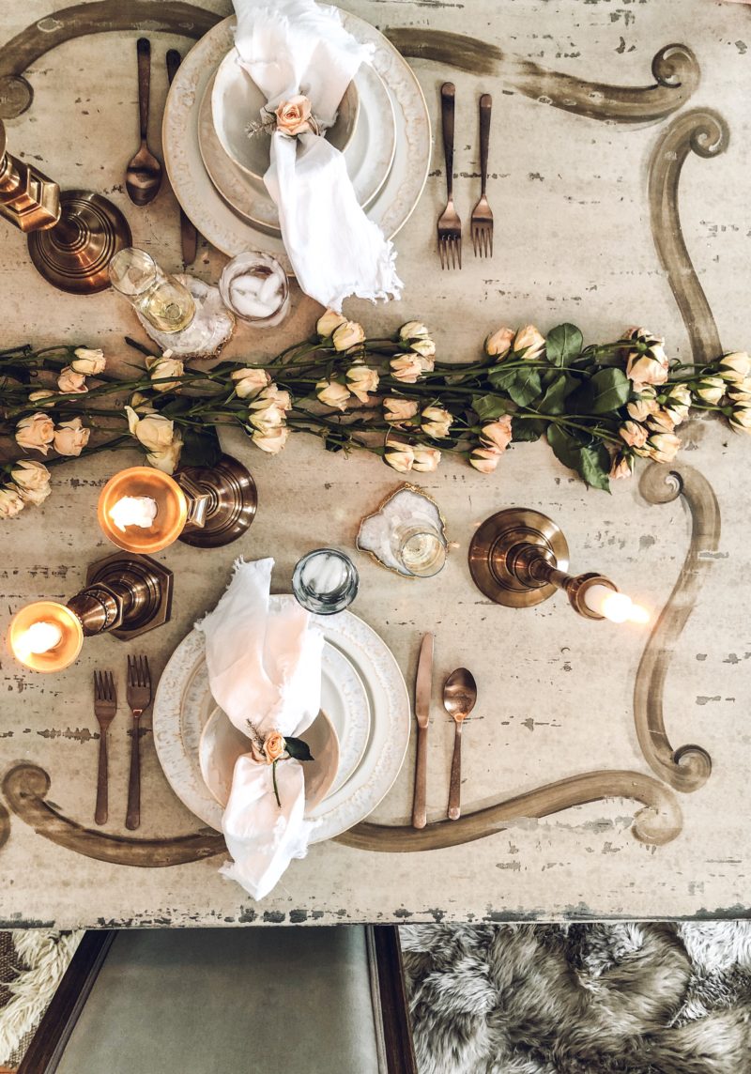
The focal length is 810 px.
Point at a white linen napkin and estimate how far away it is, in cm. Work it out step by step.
Pixel: (270, 701)
Opposite edges: (261, 560), (268, 892)
Apparent size = sqrt((268 - 261)**2 + (892 - 560)**2) = 332 px
True size ~ 33.8 cm
Distance = focal length * true size / apparent size = 810 * 33.8 / 332 = 82.5 cm
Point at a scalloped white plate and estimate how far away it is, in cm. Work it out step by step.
Pixel: (378, 751)
Opposite edges: (155, 729), (410, 716)
Apparent size = sqrt((410 - 155)**2 + (729 - 716)**2) = 255 px
True size ~ 29.2 cm
Distance = focal length * true size / apparent size = 810 * 29.2 / 255 = 92.8 cm
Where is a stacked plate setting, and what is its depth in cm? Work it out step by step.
Pixel: (239, 183)
Opposite edges: (164, 150), (429, 133)
Apparent size = sqrt((429 - 164)**2 + (150 - 133)**2) = 266 px
True size ~ 28.5 cm
Distance = focal length * true size / apparent size = 810 * 28.5 / 266 = 86.8 cm
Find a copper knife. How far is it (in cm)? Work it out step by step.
Pixel: (184, 221)
Opposite edges: (171, 49), (191, 263)
Apparent size = sqrt((191 - 171)**2 + (263 - 49)**2) = 215 px
True size ~ 24.0 cm
Distance = focal length * true size / apparent size = 810 * 24.0 / 215 = 90.4 cm
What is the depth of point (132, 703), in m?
0.926
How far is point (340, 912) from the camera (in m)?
0.950
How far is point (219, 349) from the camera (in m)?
0.909
